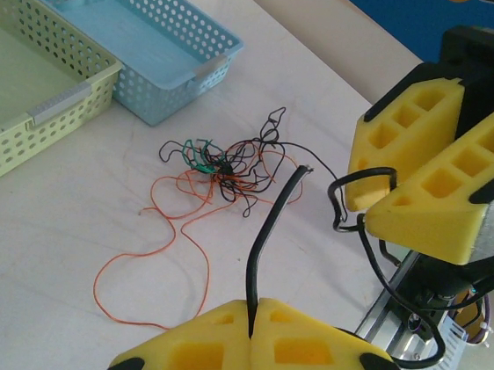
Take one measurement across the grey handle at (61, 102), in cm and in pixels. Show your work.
Physical size ≈ 7.5 cm
Opposite edges: (33, 118), (91, 86)
Apparent size = √((91 − 33)² + (118 − 86)²) = 66 px
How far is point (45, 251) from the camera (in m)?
0.36
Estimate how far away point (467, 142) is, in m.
0.12
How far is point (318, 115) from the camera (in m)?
0.67
